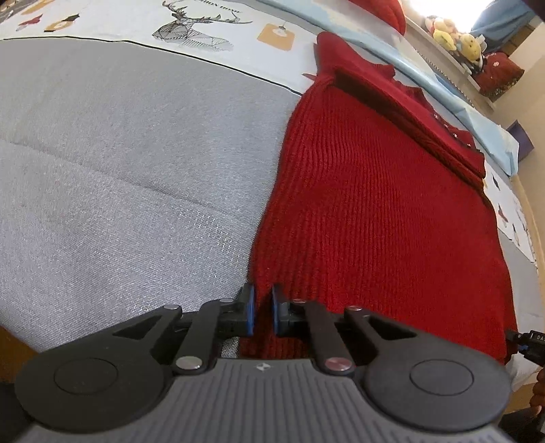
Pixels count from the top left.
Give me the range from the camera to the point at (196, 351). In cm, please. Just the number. 6.6
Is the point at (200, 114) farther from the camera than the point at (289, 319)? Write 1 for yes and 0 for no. 1
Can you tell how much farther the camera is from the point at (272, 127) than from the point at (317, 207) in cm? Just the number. 5.2
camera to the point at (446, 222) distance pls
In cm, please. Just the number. 27.7
